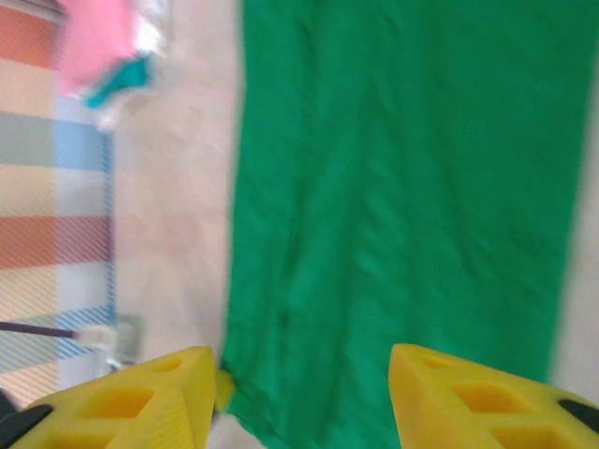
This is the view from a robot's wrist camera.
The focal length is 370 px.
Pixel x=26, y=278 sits 62.6 cm from the camera.
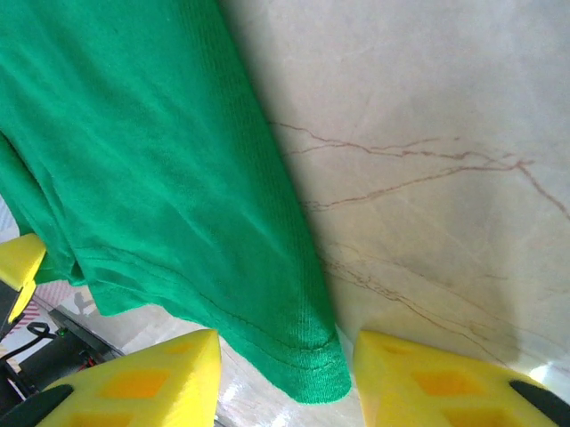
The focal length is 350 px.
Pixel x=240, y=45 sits 6.6 cm from the camera.
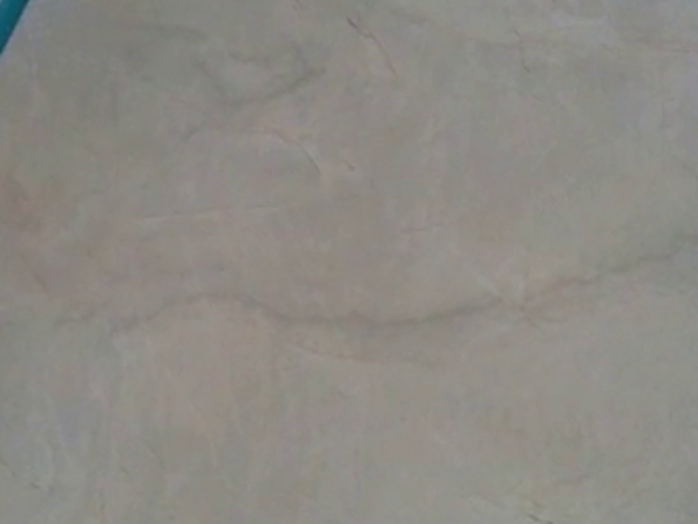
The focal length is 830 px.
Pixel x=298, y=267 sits 35.9 cm from the camera.
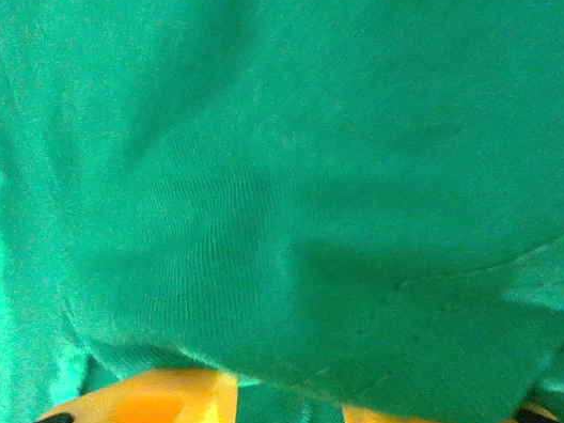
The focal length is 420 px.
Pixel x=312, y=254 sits 8.0 cm from the camera.
